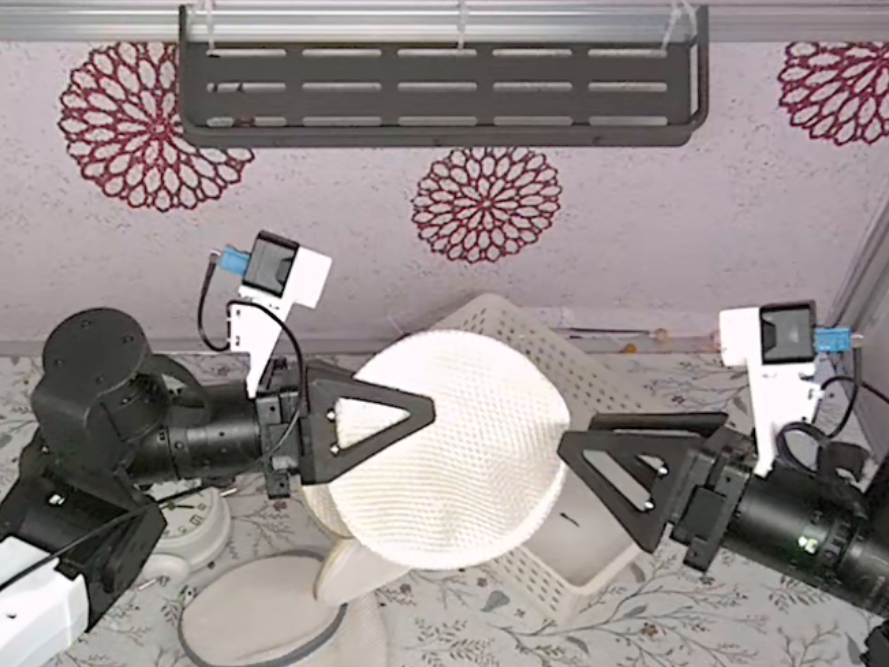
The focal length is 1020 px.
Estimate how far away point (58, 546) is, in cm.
55.5
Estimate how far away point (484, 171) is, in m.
1.13
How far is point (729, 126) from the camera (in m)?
1.08
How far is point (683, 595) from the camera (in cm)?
101.9
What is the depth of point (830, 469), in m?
0.53
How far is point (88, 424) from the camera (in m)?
0.53
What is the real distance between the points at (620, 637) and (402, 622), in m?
0.21
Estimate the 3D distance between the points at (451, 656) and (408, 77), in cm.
55.2
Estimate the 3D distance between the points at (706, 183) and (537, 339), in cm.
25.0
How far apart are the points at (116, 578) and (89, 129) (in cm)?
65.2
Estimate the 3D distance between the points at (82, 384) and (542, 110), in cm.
60.9
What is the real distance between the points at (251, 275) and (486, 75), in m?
0.49
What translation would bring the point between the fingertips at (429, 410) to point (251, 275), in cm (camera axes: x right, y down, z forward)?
-10.5, -7.6, -3.6
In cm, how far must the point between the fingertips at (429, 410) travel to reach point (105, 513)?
20.1
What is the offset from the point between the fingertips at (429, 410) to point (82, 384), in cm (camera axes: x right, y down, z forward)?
-19.1, -1.1, -8.5
